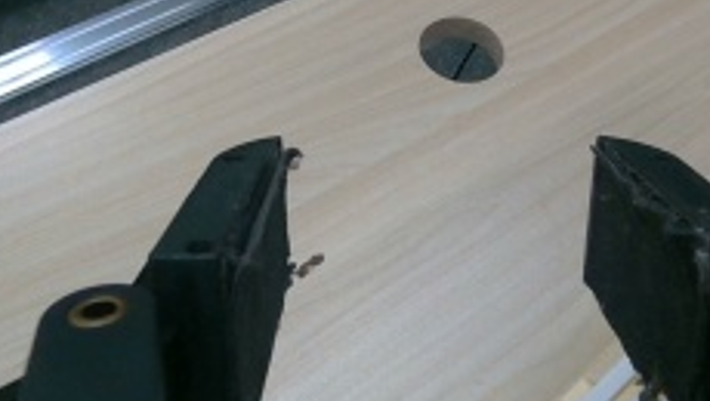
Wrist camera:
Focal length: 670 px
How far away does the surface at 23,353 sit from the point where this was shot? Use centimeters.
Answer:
Roughly 28.5 cm from the viewpoint.
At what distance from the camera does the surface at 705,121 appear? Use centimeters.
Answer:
It's about 35.9 cm away.
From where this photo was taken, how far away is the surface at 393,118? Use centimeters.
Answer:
The camera is 35.0 cm from the surface at 393,118.
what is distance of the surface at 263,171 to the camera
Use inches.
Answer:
It's roughly 3.6 in from the lens.
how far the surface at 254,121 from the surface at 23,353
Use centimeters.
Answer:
My estimate is 14.6 cm.
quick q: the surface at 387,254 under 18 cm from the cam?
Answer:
no
